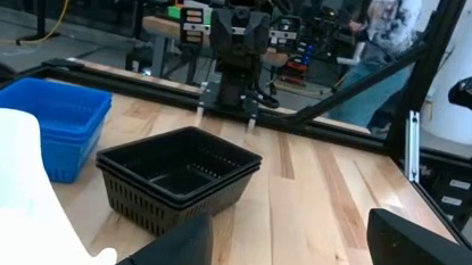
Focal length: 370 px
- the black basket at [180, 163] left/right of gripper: left
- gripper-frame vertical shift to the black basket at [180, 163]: down by 11.0 cm
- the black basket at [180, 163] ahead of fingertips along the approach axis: 35.8 cm
